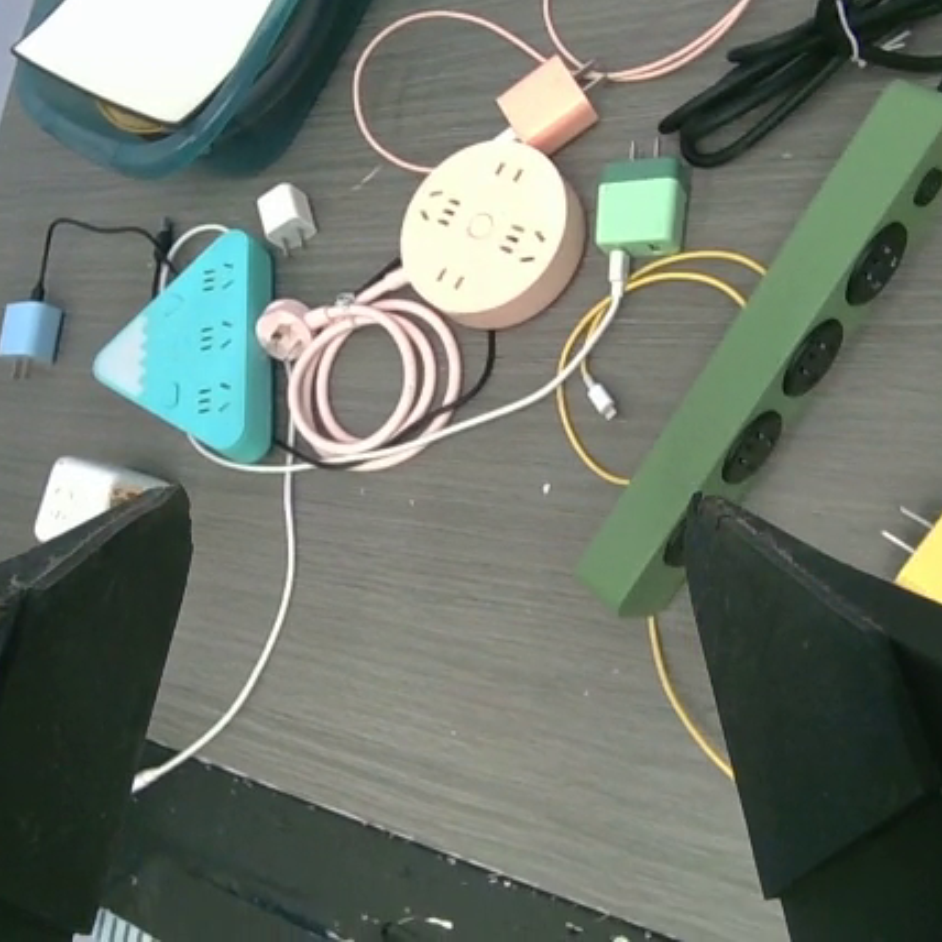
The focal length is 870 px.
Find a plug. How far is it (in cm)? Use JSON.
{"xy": [641, 221], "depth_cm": 43.1}
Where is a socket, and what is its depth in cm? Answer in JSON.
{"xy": [870, 214], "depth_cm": 33.5}
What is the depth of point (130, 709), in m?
0.126
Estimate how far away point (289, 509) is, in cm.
52.4
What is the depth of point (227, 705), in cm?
51.5
